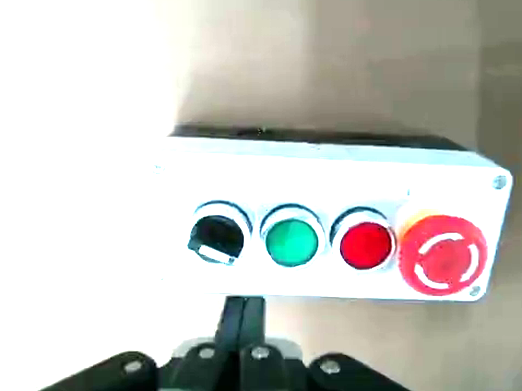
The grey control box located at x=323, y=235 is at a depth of 18.9 cm.
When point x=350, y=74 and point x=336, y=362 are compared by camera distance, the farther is point x=350, y=74.
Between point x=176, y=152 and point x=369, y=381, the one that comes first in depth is point x=369, y=381.
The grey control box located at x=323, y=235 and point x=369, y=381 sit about 9.5 cm from each other.
